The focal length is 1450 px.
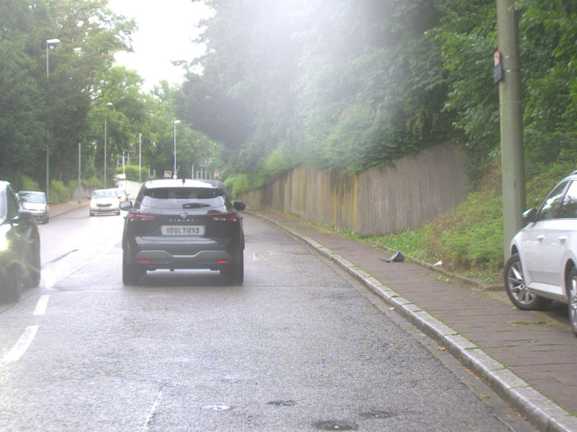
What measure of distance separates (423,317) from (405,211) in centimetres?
2184

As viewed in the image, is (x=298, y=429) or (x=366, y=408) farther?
(x=366, y=408)

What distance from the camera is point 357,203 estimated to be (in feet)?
139

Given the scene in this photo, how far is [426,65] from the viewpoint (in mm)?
32978

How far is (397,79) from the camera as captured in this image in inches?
1332

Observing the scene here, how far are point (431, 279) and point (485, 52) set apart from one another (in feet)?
22.6

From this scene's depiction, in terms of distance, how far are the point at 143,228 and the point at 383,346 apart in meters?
7.53

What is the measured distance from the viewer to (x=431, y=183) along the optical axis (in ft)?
124

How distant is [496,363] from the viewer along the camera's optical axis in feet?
38.9

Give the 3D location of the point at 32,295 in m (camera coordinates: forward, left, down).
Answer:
(19.24, 3.41, 1.05)

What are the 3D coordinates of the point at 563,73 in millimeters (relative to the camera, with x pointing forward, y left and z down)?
(25002, -4696, -2418)

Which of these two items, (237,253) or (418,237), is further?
(418,237)

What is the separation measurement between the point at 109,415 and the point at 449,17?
25207 millimetres

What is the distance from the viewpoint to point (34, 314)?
56.1ft

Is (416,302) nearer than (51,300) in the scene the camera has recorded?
Yes

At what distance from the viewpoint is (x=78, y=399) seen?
1044cm

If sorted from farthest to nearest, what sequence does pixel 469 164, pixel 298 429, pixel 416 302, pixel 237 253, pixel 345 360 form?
pixel 469 164 → pixel 237 253 → pixel 416 302 → pixel 345 360 → pixel 298 429

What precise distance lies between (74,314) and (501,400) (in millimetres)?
7571

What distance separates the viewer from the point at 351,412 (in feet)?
32.4

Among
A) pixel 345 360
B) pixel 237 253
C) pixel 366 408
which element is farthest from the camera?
pixel 237 253

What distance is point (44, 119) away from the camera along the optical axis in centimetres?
6925

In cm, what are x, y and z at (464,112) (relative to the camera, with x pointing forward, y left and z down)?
(3396, -410, -240)

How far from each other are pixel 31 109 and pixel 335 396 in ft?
210
